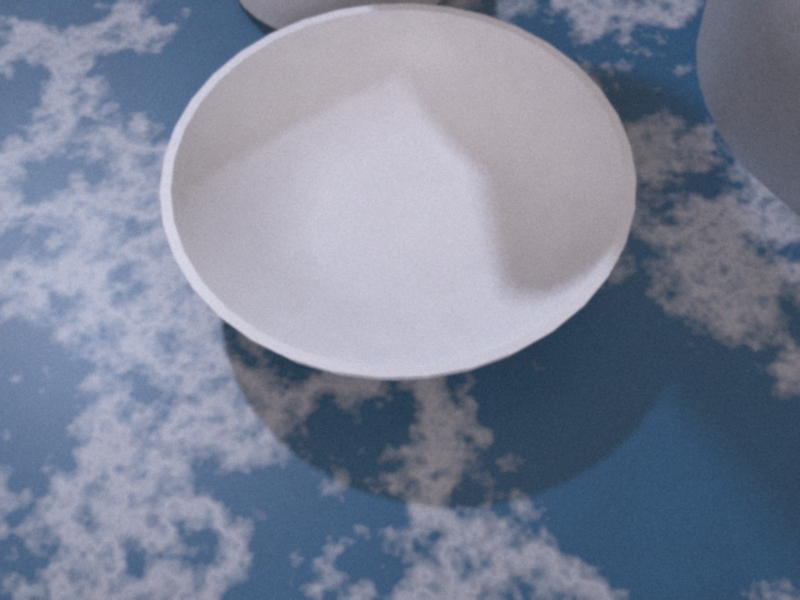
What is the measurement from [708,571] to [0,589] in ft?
0.597

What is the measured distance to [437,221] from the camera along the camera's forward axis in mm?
322

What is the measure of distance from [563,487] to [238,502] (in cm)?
8.7

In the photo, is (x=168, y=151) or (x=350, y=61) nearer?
(x=168, y=151)

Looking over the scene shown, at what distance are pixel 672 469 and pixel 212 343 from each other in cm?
13.5

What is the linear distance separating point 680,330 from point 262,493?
12.9 centimetres

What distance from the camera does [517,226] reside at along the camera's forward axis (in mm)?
320

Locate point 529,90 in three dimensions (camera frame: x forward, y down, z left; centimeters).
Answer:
(32.8, -6.6, -4.1)

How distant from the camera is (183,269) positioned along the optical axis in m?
0.279

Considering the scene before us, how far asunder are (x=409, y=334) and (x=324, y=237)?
0.044 m

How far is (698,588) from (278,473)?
0.373 feet

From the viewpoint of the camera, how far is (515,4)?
0.379 meters

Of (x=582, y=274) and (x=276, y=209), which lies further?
(x=276, y=209)

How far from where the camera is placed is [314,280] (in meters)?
0.311

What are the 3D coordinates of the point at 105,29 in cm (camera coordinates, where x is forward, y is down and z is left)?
(37.6, -9.8, 10.6)

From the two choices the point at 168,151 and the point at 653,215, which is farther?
the point at 653,215

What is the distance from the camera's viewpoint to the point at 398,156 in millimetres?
336

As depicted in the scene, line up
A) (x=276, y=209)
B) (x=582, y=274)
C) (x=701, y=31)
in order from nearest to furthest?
1. (x=582, y=274)
2. (x=276, y=209)
3. (x=701, y=31)

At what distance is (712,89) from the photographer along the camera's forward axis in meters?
0.343

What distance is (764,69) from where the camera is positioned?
0.307 m

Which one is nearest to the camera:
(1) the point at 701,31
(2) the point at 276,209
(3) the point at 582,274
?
(3) the point at 582,274

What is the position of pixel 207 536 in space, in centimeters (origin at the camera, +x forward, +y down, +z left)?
(27.4, 6.2, 5.1)

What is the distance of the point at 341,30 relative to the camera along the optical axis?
333 mm
